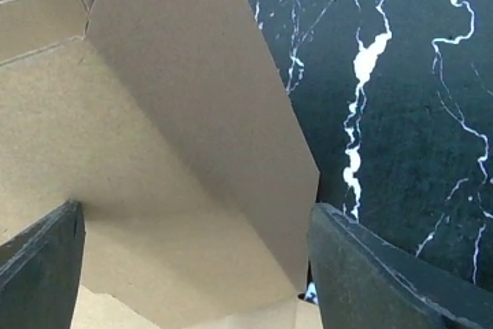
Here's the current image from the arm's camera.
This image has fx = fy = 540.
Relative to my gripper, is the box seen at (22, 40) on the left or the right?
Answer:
Hmm, left.
